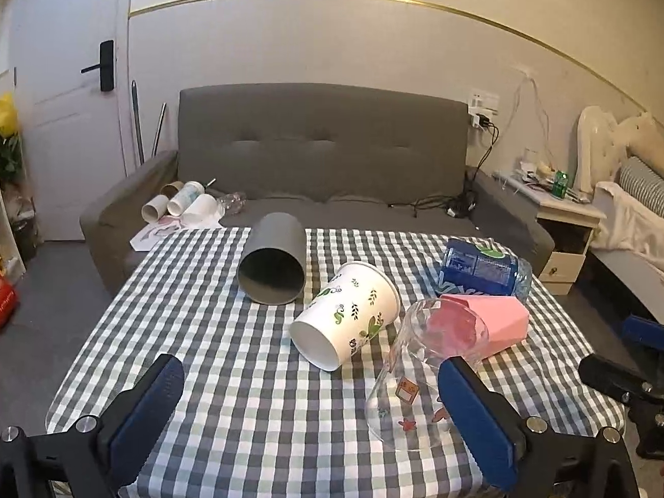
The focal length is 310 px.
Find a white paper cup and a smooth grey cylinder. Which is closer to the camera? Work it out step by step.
White paper cup: pixel (360, 301), depth ≈ 25.2 cm
Smooth grey cylinder: pixel (275, 287), depth ≈ 35.4 cm
Comparison: 25.2 < 35.4
Closer: white paper cup
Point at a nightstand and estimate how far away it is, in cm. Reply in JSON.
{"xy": [569, 222], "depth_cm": 96.0}
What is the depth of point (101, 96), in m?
1.062
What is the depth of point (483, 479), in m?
0.164
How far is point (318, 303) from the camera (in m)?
0.254
